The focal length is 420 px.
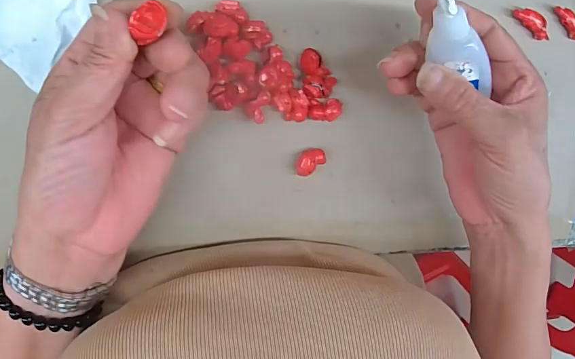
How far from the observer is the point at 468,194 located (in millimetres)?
229

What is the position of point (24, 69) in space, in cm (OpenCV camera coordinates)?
(-14.8, -7.4, 20.4)

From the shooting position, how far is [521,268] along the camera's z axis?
233 mm

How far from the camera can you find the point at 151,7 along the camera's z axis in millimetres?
152

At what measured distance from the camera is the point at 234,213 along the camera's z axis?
0.867ft

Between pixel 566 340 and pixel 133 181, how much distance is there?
114.8 cm

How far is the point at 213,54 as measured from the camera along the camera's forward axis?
0.750 ft

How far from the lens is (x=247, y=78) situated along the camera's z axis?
0.24 metres

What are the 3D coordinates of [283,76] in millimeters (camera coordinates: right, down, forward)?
(-1, -58, 231)

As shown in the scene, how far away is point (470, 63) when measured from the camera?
190mm

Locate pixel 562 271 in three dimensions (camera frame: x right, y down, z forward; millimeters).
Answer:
(951, 252, 1184)

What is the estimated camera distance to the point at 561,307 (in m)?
1.13

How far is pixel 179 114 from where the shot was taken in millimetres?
166

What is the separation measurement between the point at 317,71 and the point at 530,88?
123 millimetres
